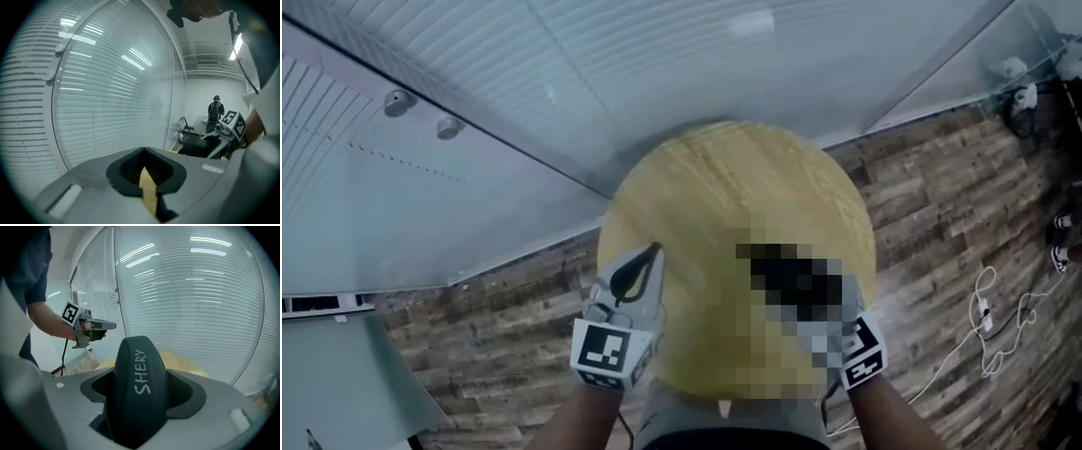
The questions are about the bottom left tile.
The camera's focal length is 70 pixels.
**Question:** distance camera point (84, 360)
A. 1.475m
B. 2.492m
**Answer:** A

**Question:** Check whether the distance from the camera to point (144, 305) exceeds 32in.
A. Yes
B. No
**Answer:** B

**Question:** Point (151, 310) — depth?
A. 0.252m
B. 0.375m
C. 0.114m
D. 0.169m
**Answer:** B

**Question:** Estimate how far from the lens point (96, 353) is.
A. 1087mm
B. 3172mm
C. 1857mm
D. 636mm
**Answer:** A

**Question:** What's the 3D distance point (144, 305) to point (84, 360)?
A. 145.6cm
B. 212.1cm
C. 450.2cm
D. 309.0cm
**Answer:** B

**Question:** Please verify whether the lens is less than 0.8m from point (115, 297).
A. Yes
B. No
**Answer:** A

